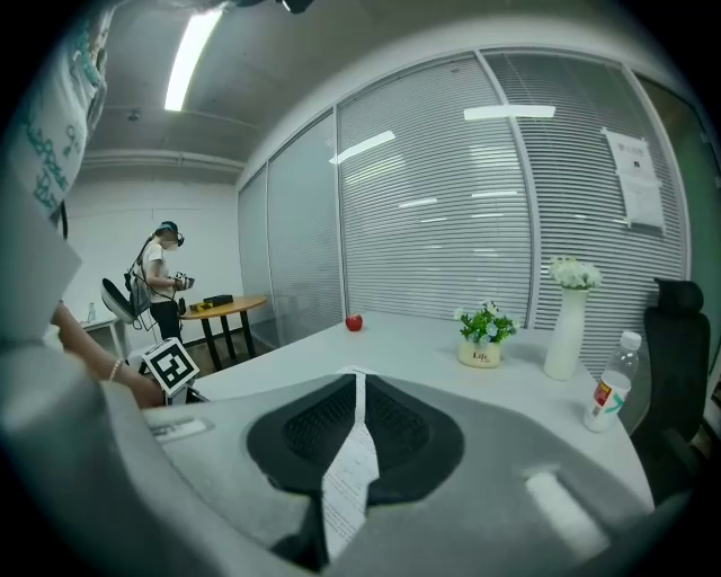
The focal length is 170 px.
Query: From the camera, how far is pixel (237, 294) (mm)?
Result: around 2491 mm
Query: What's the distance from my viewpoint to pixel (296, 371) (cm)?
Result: around 46.4 cm
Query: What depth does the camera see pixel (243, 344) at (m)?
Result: around 2.261 m
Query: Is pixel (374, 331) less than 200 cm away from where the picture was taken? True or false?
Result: true
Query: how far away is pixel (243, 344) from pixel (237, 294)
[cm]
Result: around 84.3 cm
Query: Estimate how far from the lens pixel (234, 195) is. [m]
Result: around 2.338 m
